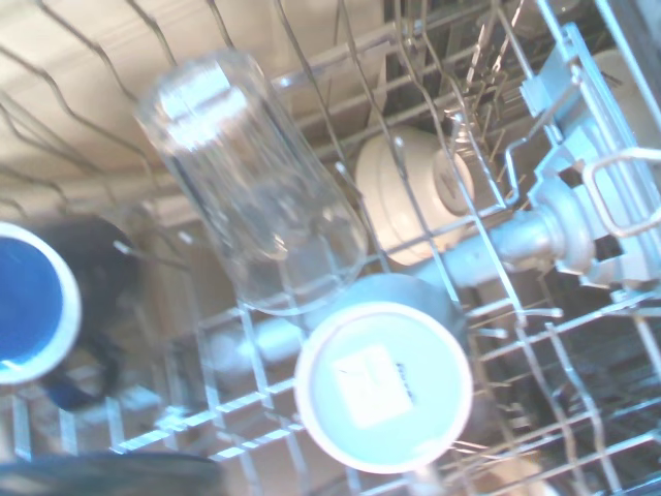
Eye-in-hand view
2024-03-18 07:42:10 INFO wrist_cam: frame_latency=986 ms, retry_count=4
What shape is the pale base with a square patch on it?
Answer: The base is round.
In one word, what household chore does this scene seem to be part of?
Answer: Dishwashing
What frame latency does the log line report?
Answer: 986 ms
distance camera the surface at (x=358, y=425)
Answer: ~273 mm
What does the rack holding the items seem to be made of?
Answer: Metal wire
